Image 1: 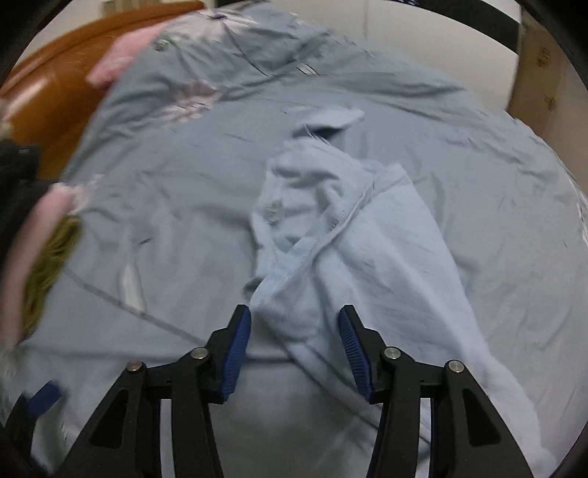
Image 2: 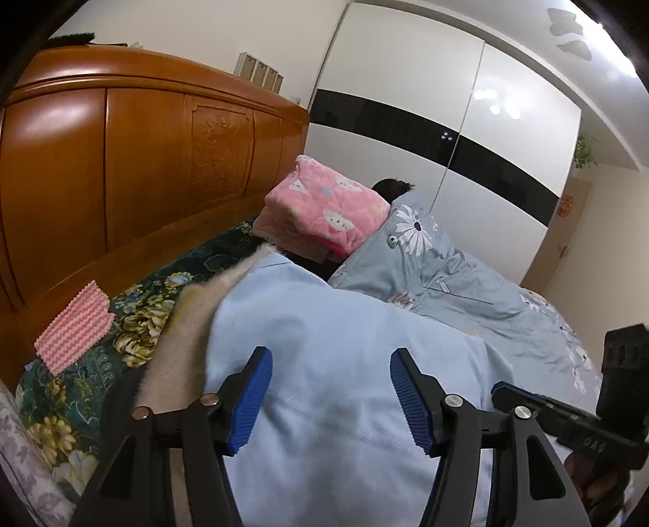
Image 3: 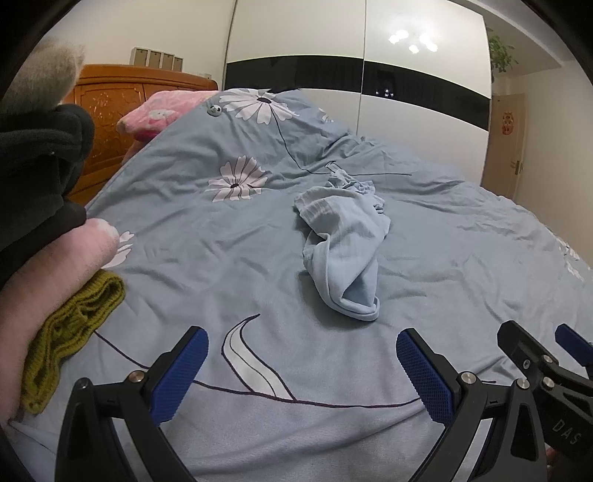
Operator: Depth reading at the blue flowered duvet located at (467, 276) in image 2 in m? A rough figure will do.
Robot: 0.83 m.
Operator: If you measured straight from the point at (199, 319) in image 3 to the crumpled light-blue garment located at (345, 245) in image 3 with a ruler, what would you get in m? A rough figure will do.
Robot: 0.16 m.
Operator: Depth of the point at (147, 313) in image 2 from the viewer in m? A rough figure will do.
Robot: 0.47 m.
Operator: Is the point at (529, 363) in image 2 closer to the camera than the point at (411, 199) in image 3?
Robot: No.
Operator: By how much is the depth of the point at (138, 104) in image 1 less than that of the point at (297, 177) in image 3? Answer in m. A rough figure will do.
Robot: 0.25 m.
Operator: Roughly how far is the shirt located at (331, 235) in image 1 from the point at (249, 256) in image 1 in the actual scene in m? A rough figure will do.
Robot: 0.07 m.
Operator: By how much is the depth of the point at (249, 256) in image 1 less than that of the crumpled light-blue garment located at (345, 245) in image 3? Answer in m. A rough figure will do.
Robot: 0.04 m.
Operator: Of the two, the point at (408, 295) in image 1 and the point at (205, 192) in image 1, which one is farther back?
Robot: The point at (205, 192) in image 1.
